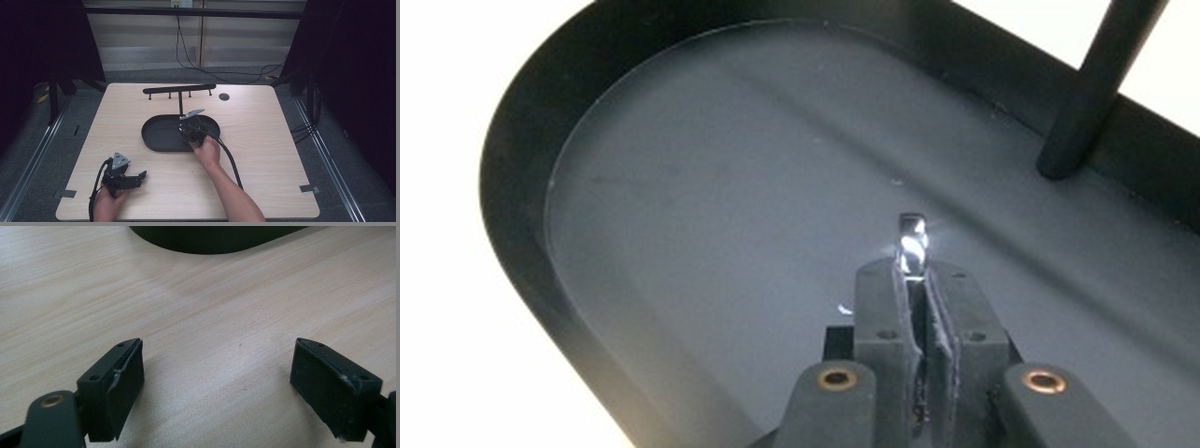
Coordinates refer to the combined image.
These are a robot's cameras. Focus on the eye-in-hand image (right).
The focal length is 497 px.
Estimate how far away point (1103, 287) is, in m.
0.149
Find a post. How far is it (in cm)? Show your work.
Position in the image: (1096, 91)
Edges: (1078, 74), (1116, 94)
Apparent size = √((1116 − 1078)² + (94 − 74)²) = 43 px
Physical size ≈ 1.2 cm
Distance = focal length × physical size ÷ apparent size = 497 × 1.2 ÷ 43 = 13.9 cm
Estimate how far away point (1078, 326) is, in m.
0.144
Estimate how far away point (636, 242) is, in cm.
16.0
